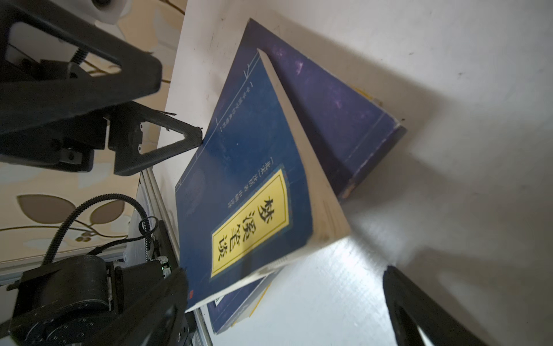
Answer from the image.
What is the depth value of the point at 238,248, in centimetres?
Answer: It's about 11.8 centimetres away.
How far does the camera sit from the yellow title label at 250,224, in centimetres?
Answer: It's roughly 11.4 centimetres from the lens.
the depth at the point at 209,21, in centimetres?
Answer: It's 27.4 centimetres away.
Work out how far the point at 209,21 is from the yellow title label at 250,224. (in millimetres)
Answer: About 289 millimetres apart.
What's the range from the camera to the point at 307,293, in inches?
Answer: About 5.6 inches from the camera.
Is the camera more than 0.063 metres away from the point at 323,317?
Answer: yes
